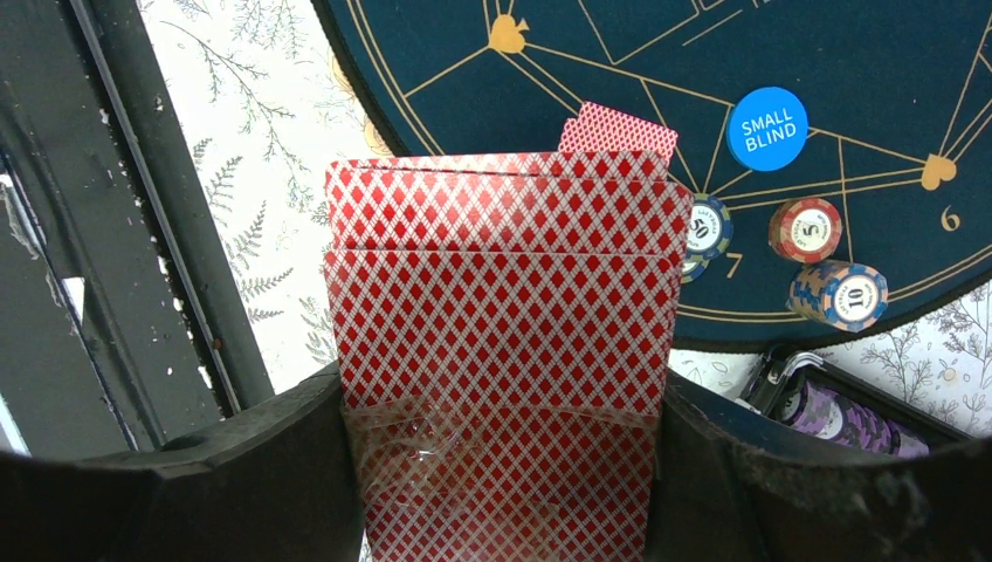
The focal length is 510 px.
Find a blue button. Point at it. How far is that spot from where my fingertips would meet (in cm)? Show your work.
Where the fingertips would meet: pixel (498, 349), depth: about 14.9 cm
Blue button: pixel (770, 123), depth: about 30.8 cm
Ahead = object depth - fingertip depth = 30.8 - 14.9 = 15.9 cm
Right of the fingertips: about 16.6 cm
Down from the fingertips: about -11.8 cm
Total distance = sqrt(ahead^2 + right^2 + down^2) = sqrt(15.9^2 + 16.6^2 + (-11.8)^2) = 25.8 cm
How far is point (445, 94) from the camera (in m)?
0.296
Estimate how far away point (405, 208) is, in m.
0.092
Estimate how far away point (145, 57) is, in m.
0.287
